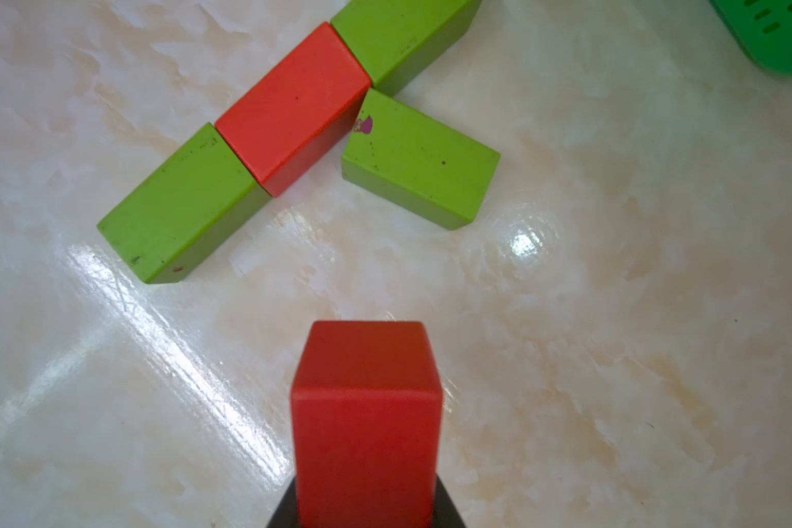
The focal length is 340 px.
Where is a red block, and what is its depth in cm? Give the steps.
Location: (294, 114)
Edge pixels: (243, 162), (355, 59)
Size in the image = sqrt((355 - 243)^2 + (162 - 59)^2) = 152 px
Real size: about 6.2 cm
Distance = focal length * real size / size in the image = 340 * 6.2 / 152 = 13.9 cm
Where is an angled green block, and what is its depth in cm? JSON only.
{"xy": [397, 35], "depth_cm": 14.4}
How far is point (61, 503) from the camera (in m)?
0.175
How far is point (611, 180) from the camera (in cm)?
18.3
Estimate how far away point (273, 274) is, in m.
0.174
